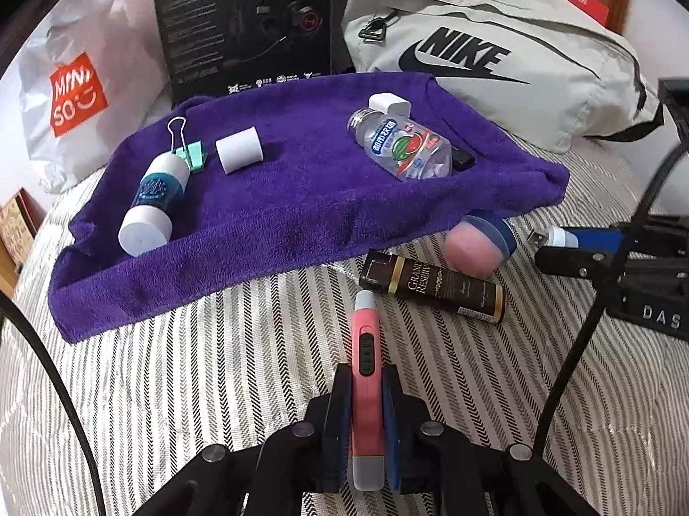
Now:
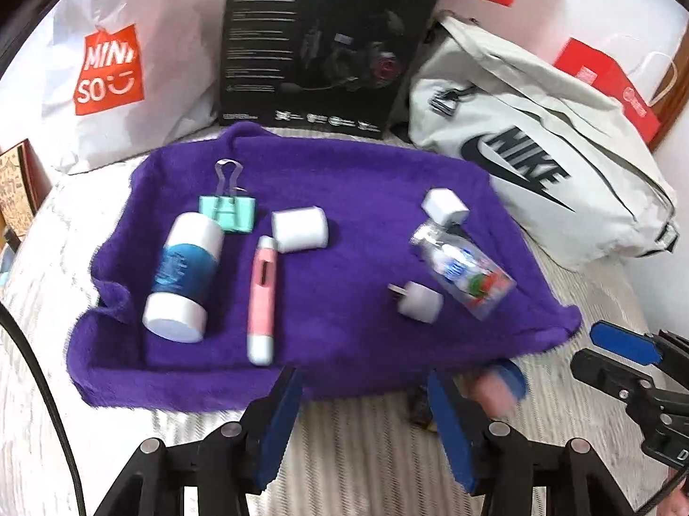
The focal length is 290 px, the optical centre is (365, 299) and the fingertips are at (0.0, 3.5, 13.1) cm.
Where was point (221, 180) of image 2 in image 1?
[173, 135]
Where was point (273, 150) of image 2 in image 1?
[219, 107]
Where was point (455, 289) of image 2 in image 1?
[383, 159]
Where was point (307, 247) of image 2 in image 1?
[249, 163]
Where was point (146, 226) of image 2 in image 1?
[118, 189]
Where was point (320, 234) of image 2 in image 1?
[258, 147]
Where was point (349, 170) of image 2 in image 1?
[288, 105]
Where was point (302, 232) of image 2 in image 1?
[240, 150]
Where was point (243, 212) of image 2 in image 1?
[193, 154]
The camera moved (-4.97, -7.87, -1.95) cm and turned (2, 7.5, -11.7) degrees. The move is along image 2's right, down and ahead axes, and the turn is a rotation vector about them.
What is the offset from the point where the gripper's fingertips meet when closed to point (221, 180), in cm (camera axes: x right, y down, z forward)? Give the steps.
Match in image 1: (173, 135)
Lens distortion: too large to triangulate
Estimated depth ~ 17.9 cm
Right of the camera ~ -10.4 cm
Down from the camera ~ -8.7 cm
Offset = (right, down, depth) - fingertips = (-10.4, -8.7, 17.9) - (0.0, 3.5, 13.1) = (-10.4, -12.2, 4.8) cm
Between the fingers? no
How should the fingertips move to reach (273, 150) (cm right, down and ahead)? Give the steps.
Match in image 1: (219, 107)
Lens distortion: too large to triangulate
Estimated depth ~ 22.0 cm
Right of the camera ~ -8.0 cm
Down from the camera ~ -13.0 cm
Offset = (right, down, depth) - fingertips = (-8.0, -13.0, 22.0) - (0.0, 3.5, 13.1) = (-8.0, -16.5, 8.9) cm
Between the fingers? no
